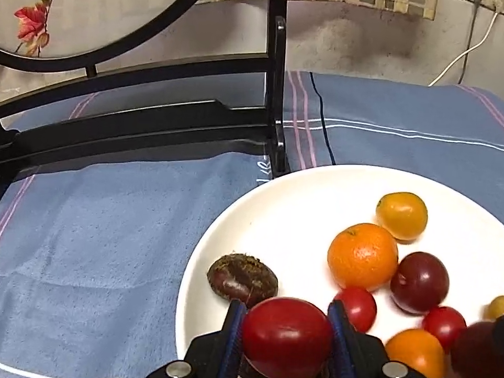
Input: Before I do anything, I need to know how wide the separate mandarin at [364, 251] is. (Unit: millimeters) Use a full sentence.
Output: The separate mandarin at [364, 251] is roughly 45 mm across.
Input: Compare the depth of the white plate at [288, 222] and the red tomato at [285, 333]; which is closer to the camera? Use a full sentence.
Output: In this photo, of the white plate at [288, 222] and the red tomato at [285, 333], the one closer to the camera is the red tomato.
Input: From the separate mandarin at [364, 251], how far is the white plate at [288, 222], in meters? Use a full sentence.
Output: The direct distance between the separate mandarin at [364, 251] and the white plate at [288, 222] works out to 0.070 m.
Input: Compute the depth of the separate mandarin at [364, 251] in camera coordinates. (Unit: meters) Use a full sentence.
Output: Along the camera's viewing axis, the separate mandarin at [364, 251] is 0.189 m out.
